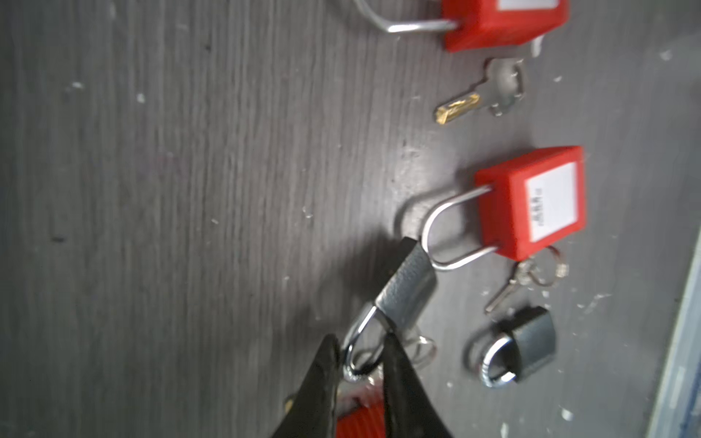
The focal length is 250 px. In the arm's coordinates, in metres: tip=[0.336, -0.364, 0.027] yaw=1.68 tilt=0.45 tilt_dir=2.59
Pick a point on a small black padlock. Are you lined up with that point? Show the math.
Small black padlock: at (524, 345)
Spot straight below the gripper: (357, 350)
Error right in the picture ≈ 0.094 m
Error up in the picture ≈ -0.021 m (measured parallel to the ground, though from here the point appears above the landing spot)
Picture right, in the arm's axes = (cos(yaw), sin(yaw)) = (cos(1.68), sin(1.68)) = (-0.109, 0.994)
Picture up, in the arm's axes = (-sin(yaw), cos(yaw)) = (-0.994, -0.109)
Move = error right * picture right + error up * picture up = 0.094 * (-0.109, 0.994) + (-0.021) * (-0.994, -0.109) = (0.011, 0.096) m
New position = tip + move = (0.336, -0.364) + (0.011, 0.096) = (0.347, -0.268) m
Length of the move = sqrt(0.011^2 + 0.096^2) = 0.097 m
Lined up (within 0.02 m)? 0.097 >= 0.02, so no
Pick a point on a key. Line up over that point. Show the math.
Key: at (497, 93)
Spot straight below the gripper: (357, 350)
Error right in the picture ≈ 0.072 m
Error up in the picture ≈ 0.099 m
Picture right, in the arm's axes = (cos(yaw), sin(yaw)) = (cos(1.68), sin(1.68)) = (-0.109, 0.994)
Picture up, in the arm's axes = (-sin(yaw), cos(yaw)) = (-0.994, -0.109)
Move = error right * picture right + error up * picture up = 0.072 * (-0.109, 0.994) + 0.099 * (-0.994, -0.109) = (-0.106, 0.061) m
New position = tip + move = (0.336, -0.364) + (-0.106, 0.061) = (0.230, -0.303) m
Length of the move = sqrt((-0.106)^2 + 0.061^2) = 0.122 m
Lined up before moving (within 0.02 m)? 0.122 >= 0.02, so no
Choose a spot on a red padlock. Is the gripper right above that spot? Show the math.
Red padlock: at (480, 23)
Spot straight below the gripper: (357, 350)
Error right in the picture ≈ 0.044 m
Error up in the picture ≈ 0.113 m
Picture right, in the arm's axes = (cos(yaw), sin(yaw)) = (cos(1.68), sin(1.68)) = (-0.109, 0.994)
Picture up, in the arm's axes = (-sin(yaw), cos(yaw)) = (-0.994, -0.109)
Move = error right * picture right + error up * picture up = 0.044 * (-0.109, 0.994) + 0.113 * (-0.994, -0.109) = (-0.117, 0.031) m
New position = tip + move = (0.336, -0.364) + (-0.117, 0.031) = (0.219, -0.333) m
Length of the move = sqrt((-0.117)^2 + 0.031^2) = 0.121 m
Lined up (within 0.02 m)? 0.121 >= 0.02, so no
